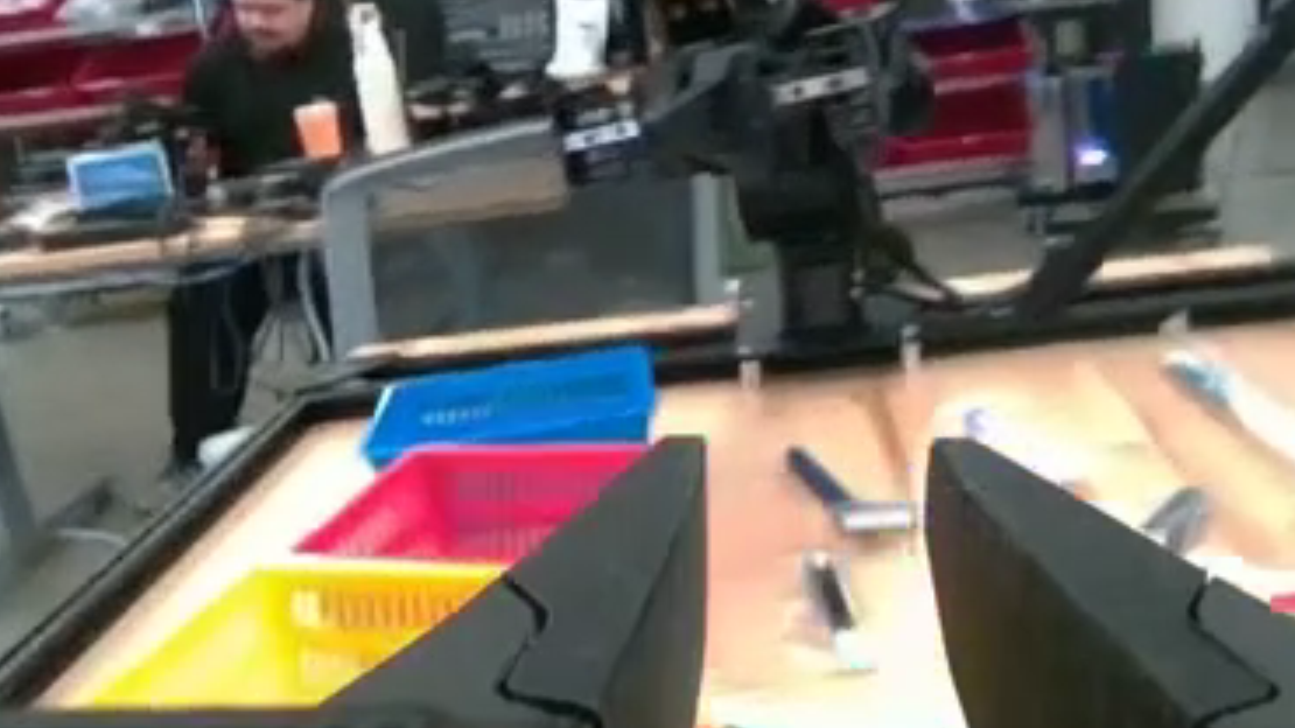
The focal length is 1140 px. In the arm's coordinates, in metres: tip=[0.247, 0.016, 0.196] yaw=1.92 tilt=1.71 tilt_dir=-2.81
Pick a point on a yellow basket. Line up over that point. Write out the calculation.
Yellow basket: at (309, 621)
Going straight down, the gripper lands: below the picture
Offset right in the picture: about -0.193 m
Offset up in the picture: about 0.314 m
Picture right, in the arm's axes = (cos(yaw), sin(yaw)) = (cos(1.92), sin(1.92)) = (-0.342, 0.940)
Picture up, in the arm's axes = (-sin(yaw), cos(yaw)) = (-0.940, -0.342)
Move = offset right * picture right + offset up * picture up = -0.193 * (-0.342, 0.940) + 0.314 * (-0.940, -0.342) = (-0.229, -0.289) m
Target = tip + move = (0.247, 0.016) + (-0.229, -0.289) = (0.018, -0.273) m
Length of the move = sqrt((-0.229)^2 + (-0.289)^2) = 0.369 m
Already lined up (within 0.02 m)? 0.369 >= 0.02, so no
